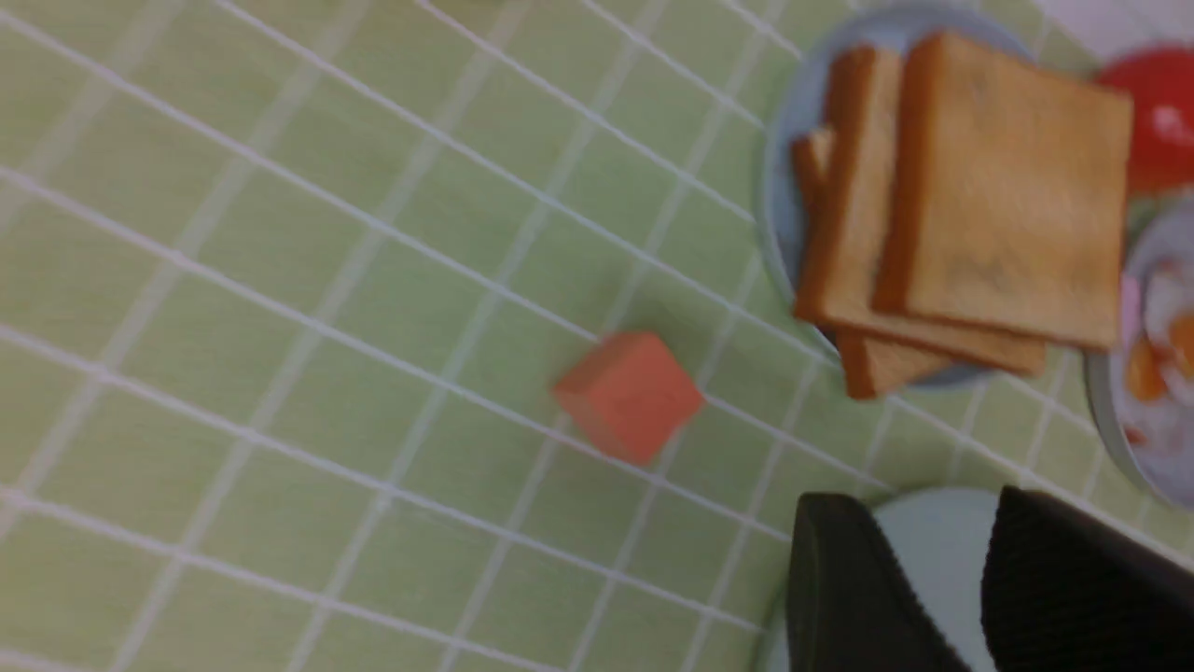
need width of the red cube
I need it in millimetres. No need to be exact.
47
I'd like the distance from the camera to the red cube. I need it in millimetres. No need to be exact.
295
